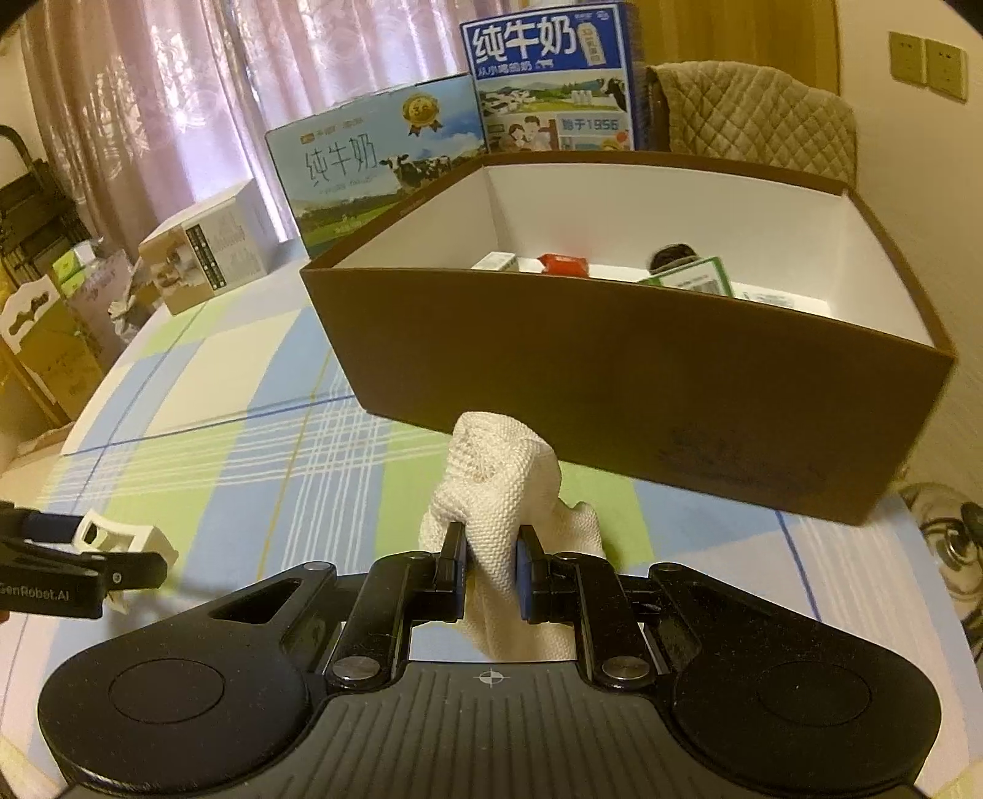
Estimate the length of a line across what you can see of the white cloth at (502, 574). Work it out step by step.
Actual size ≈ 7.0 cm
Endpoints: (481, 650), (540, 437)
Apparent size = √((540 - 481)² + (650 - 437)²) = 221 px
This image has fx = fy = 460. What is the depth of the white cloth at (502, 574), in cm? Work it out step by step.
Distance = focal length · actual size / apparent size = 460 · 7.0 / 221 = 14.6 cm
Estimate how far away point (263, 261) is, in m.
0.580
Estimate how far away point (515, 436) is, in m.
0.149
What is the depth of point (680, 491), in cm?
23.3
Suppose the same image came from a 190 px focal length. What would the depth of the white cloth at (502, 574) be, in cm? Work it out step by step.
Distance = focal length · actual size / apparent size = 190 · 7.0 / 221 = 6.0 cm
